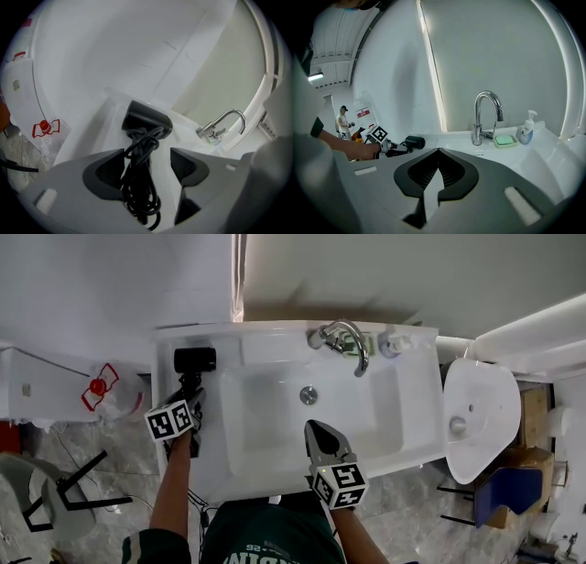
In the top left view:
From where the picture was taken, the white sink counter near 185,127 is about 32.1 centimeters away.
Measured in 3D, the distance from the white sink counter near 185,127 to the spot at 206,110 is 35.9 centimeters.
The scene depth at the chrome faucet near 209,127 is 29.3 centimeters.
The chrome faucet near 209,127 and the spot at 183,70 are 31.7 centimeters apart.
